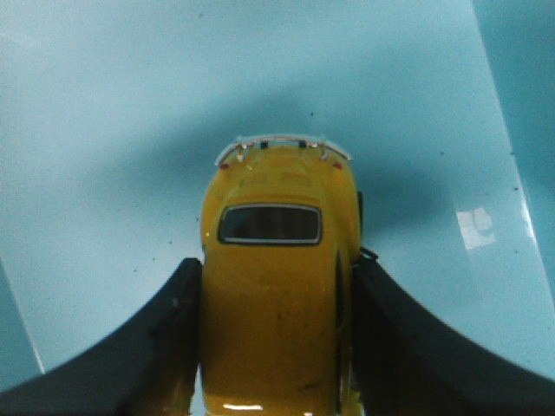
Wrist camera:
Tell me how far into the scene the spot at [496, 288] sits, measured from the camera. [mm] -> about 177 mm
Which is closer to the camera if you compare the spot at [410, 360] and the spot at [441, 42]? -> the spot at [410, 360]
Compute the depth of the spot at [297, 92] in camera coordinates. [mm] -> about 173 mm
Tell me the distance from the viewpoint to the spot at [37, 73]. [mm] -> about 177 mm
The spot at [363, 234] — depth in mm? -> about 177 mm
Give me the range from the camera to the spot at [48, 126]. [mm] -> about 178 mm
